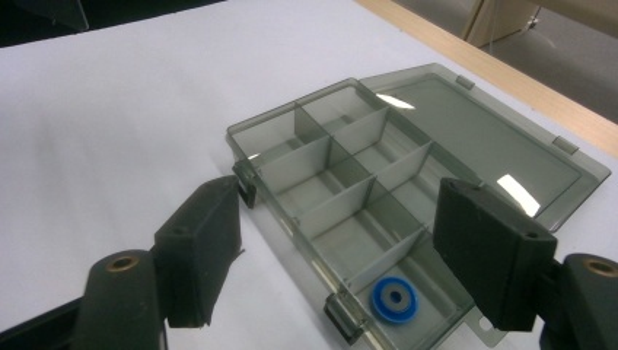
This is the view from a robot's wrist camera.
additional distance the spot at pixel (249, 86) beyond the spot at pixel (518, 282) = 27.5 cm.
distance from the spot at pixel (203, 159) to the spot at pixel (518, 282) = 25.1 cm.
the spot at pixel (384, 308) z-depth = 19.7 cm.
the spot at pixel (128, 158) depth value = 27.3 cm.
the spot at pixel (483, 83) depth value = 36.6 cm.
